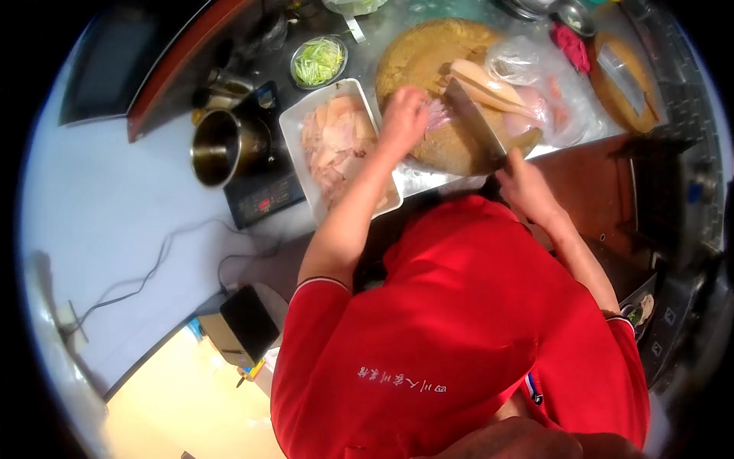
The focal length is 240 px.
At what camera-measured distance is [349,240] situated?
1.272 feet

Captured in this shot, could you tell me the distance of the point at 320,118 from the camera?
526 mm

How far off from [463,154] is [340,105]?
0.321 meters

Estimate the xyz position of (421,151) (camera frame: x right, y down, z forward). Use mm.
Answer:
(79, -174, 466)

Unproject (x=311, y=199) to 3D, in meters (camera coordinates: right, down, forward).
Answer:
(-0.177, -0.087, 0.559)

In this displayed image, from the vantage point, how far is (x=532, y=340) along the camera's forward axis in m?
0.163

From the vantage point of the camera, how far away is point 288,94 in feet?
1.806

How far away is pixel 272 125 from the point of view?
541 millimetres

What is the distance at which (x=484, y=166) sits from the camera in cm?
45.1

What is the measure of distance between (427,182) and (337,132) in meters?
0.255

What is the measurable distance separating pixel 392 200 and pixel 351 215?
20.8cm

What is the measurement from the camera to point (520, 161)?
0.329m

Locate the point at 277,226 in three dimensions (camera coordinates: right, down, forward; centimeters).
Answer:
(-33.3, -2.7, 69.0)

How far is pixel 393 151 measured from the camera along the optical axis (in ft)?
1.294

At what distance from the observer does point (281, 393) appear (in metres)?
0.190
